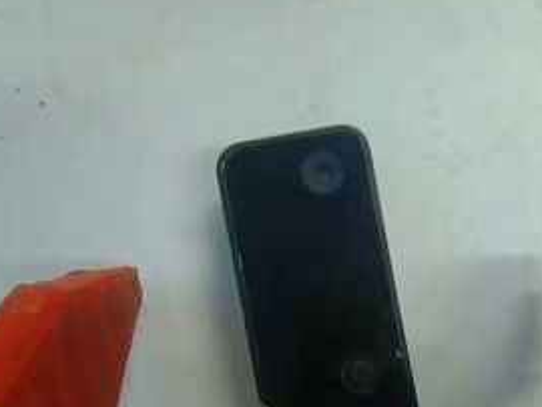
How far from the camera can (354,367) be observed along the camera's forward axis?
0.336ft

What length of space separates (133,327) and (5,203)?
0.038 m

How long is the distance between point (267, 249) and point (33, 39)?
0.067 m

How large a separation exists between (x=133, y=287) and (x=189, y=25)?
0.055 meters

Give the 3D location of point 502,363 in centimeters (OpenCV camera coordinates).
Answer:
(4.6, 3.1, 11.3)

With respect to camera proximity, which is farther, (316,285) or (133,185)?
(133,185)

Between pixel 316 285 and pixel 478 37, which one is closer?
pixel 316 285

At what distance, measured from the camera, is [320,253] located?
10.7cm

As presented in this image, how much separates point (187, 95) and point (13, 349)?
0.066m

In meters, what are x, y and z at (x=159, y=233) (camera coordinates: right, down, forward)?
(-0.022, 0.006, 0.126)

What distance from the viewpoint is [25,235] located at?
129 millimetres

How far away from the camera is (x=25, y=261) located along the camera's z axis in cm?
12.8

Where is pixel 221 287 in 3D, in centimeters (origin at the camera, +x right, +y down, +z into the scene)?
(-1.0, 1.7, 12.2)

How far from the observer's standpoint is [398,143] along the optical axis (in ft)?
0.409

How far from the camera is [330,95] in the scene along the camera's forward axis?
0.128m

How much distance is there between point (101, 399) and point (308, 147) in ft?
0.185

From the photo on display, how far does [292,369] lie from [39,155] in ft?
0.225

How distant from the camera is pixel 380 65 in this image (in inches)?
5.05

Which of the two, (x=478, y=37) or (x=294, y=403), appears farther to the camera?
(x=478, y=37)

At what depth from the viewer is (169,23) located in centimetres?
13.5

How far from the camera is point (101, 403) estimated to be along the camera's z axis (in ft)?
0.326
